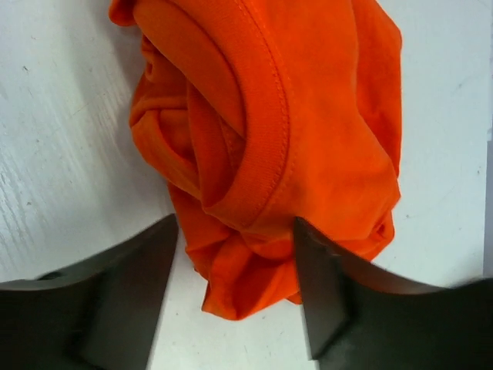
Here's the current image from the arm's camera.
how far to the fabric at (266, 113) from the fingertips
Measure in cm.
5.5 cm.
